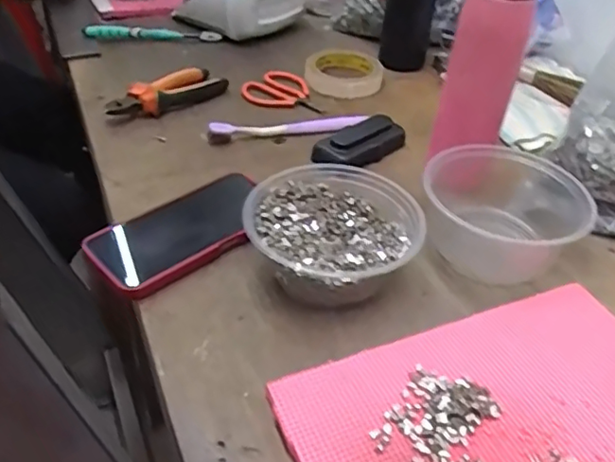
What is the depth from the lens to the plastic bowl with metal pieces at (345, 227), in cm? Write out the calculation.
Opposite edges: (243, 230), (426, 230)
Actual size parallel to the image plane ≈ 14.9 cm
Size in the image = 426 − 243 = 183 px
Focal length ≈ 600 px
Depth = focal length × actual size / size in the image = 600 × 14.9 / 183 = 48.9 cm
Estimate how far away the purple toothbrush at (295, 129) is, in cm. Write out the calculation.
Opposite edges: (208, 127), (365, 119)
Actual size parallel to the image plane ≈ 17.5 cm
Size in the image = √((365 − 208)² + (127 − 119)²) = 157 px
Depth = focal length × actual size / size in the image = 600 × 17.5 / 157 = 66.9 cm
